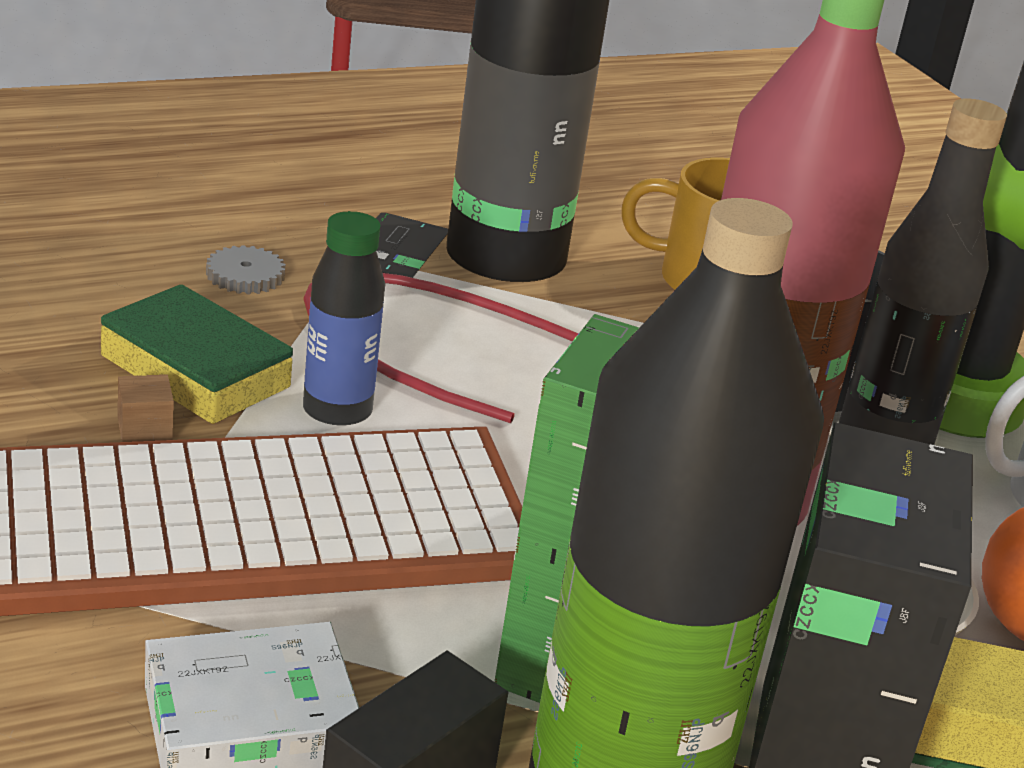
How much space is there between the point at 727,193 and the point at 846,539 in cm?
25.9

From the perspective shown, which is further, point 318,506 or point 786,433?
point 318,506

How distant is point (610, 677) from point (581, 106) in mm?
558

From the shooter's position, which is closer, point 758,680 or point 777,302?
point 777,302

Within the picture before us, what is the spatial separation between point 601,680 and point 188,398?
1.347 ft

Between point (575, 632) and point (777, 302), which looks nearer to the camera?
point (777, 302)

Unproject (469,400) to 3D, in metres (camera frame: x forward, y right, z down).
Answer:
(1.069, -0.026, 0.010)

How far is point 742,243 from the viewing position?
2.039 ft

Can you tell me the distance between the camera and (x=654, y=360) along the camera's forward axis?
64.6cm

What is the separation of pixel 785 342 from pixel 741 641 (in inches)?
5.03

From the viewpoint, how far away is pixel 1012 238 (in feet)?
3.47

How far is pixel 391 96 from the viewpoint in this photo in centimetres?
146.8

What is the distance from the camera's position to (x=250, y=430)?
1.02 metres

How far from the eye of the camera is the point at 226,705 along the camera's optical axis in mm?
786

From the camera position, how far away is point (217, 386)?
1009mm

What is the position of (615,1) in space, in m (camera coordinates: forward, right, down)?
(4.302, 0.256, -0.945)

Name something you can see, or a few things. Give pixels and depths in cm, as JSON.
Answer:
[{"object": "cube", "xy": [145, 408], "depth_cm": 98.7}, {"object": "sponge", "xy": [197, 352], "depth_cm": 103.4}]

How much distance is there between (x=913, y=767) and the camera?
85.1 cm
